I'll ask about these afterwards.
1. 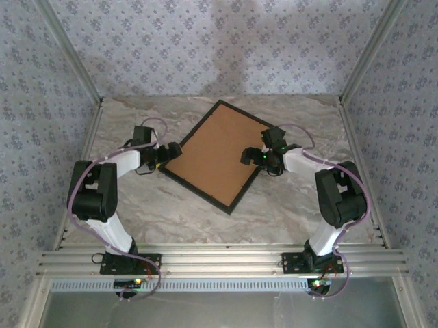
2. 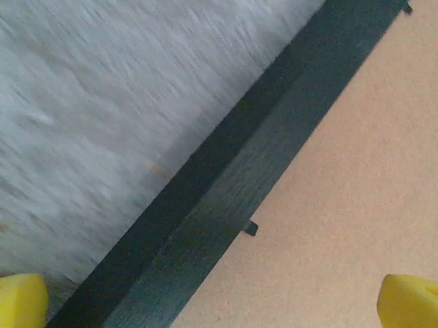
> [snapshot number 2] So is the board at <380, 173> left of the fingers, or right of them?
right
